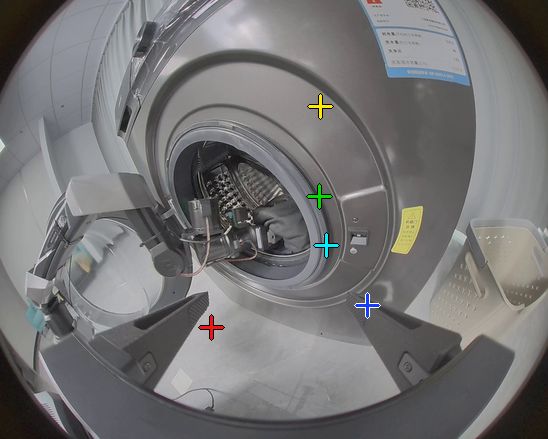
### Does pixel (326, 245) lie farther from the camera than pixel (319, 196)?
Yes.

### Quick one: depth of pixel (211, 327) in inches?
About 21.5 in.

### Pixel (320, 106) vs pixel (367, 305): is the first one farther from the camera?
Yes.

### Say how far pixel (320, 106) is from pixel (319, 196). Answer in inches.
About 3.1 in.

